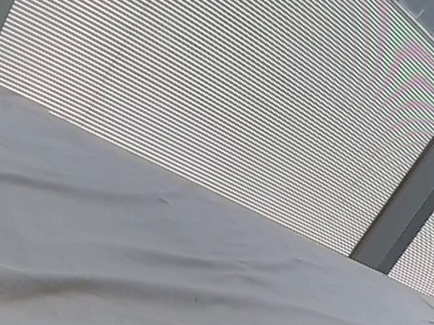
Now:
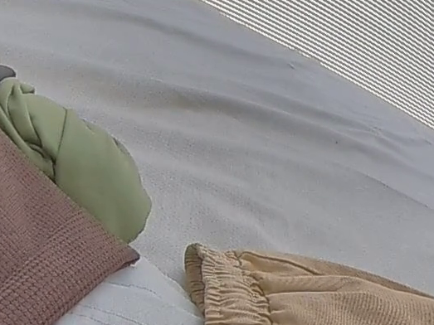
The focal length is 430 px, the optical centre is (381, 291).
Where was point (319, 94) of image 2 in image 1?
[187, 234]
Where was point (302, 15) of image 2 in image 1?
[180, 135]
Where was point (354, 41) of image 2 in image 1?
[232, 159]
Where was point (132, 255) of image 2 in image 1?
out of view
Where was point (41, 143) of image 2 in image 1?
out of view
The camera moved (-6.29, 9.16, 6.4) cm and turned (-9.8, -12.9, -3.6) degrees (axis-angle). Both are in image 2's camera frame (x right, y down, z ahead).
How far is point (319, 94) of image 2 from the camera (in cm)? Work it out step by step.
In image 1: (187, 234)
Lens distortion: too large to triangulate
Estimated depth ≈ 71.2 cm
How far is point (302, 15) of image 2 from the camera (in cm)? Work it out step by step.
In image 1: (180, 135)
Lens distortion: too large to triangulate
Estimated depth ≈ 101.5 cm
